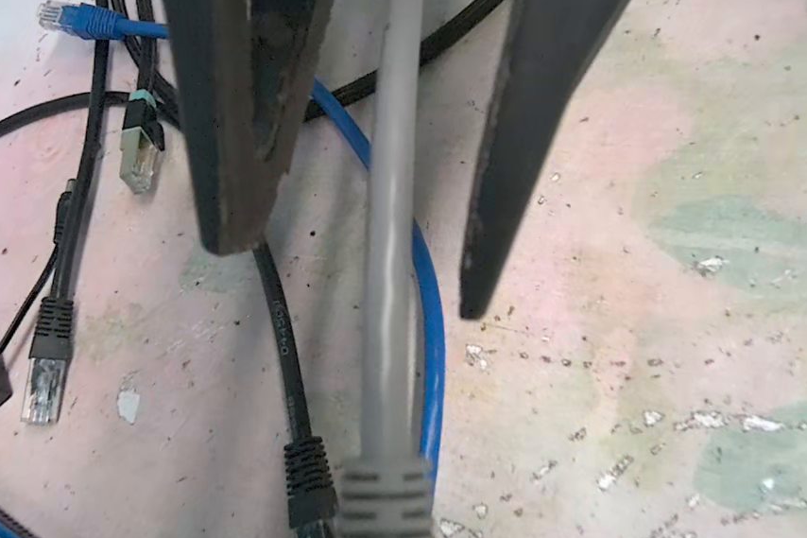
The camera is nineteen centimetres above the table.
